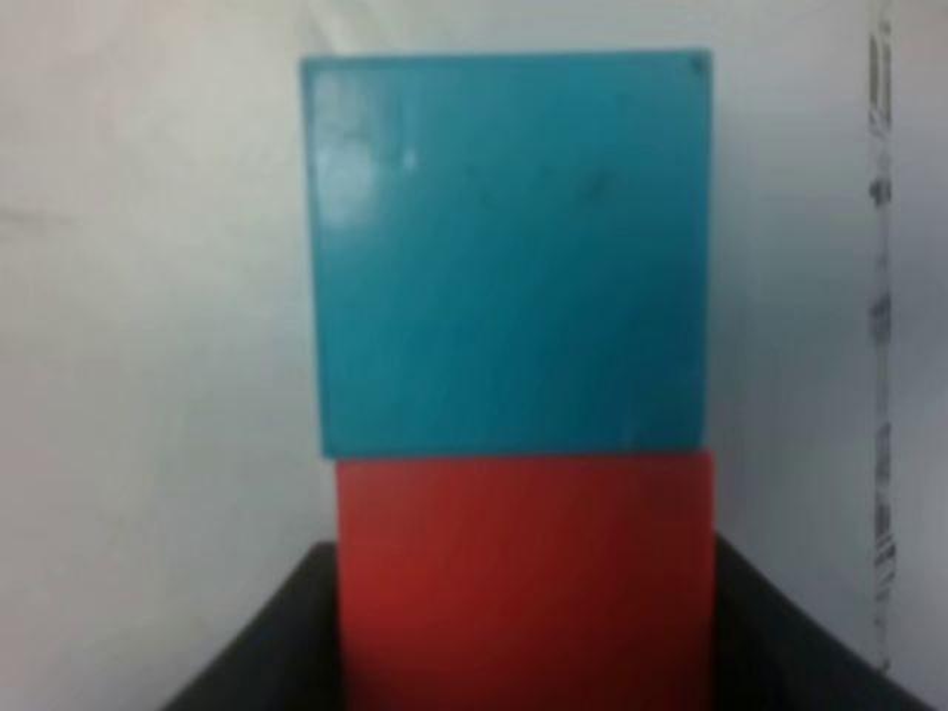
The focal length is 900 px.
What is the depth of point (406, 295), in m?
0.094
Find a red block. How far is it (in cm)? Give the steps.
Pixel: (526, 579)
Edge pixels: (338, 581), (713, 581)
Apparent size = 713 - 338 = 375 px
True size ≈ 4.2 cm
Depth = focal length × true size / apparent size = 900 × 4.2 / 375 = 10.1 cm
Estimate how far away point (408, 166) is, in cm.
9.1
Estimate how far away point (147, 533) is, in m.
0.129
